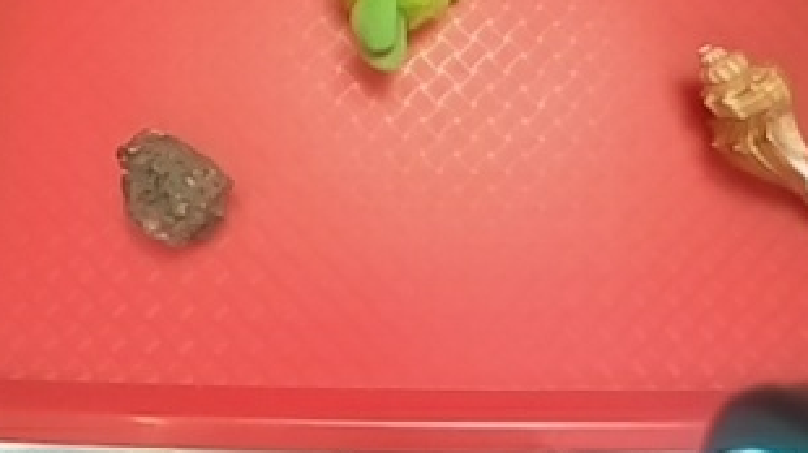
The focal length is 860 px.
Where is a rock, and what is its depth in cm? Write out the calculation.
Location: (173, 188)
Opposite edges: (118, 158), (218, 225)
Span in the image = √((218 - 118)² + (225 - 158)²) = 120 px
Actual span ≈ 3.8 cm
Distance from the camera = focal length × actual span / span in the image = 860 × 3.8 / 120 = 27.2 cm
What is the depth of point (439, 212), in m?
0.299
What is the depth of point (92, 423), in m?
0.279
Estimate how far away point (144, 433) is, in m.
0.279
